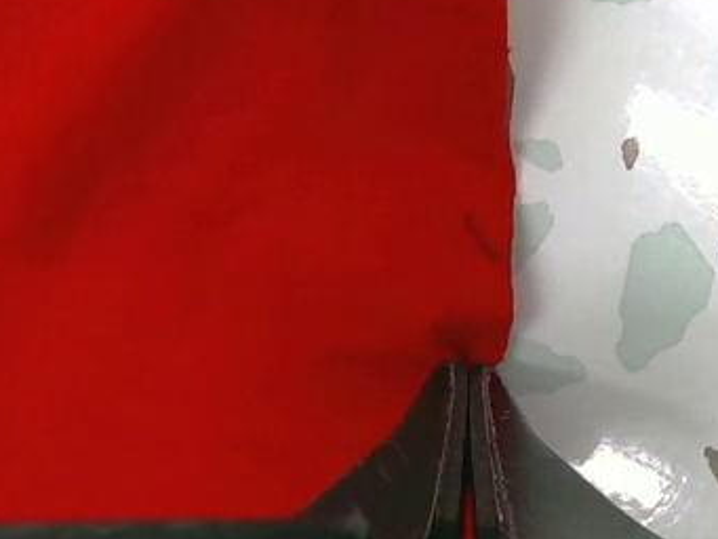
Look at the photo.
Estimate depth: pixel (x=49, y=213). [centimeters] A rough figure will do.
16 cm.
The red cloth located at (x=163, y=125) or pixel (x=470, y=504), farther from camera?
The red cloth located at (x=163, y=125).
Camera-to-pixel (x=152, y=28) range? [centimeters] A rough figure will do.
14 cm.
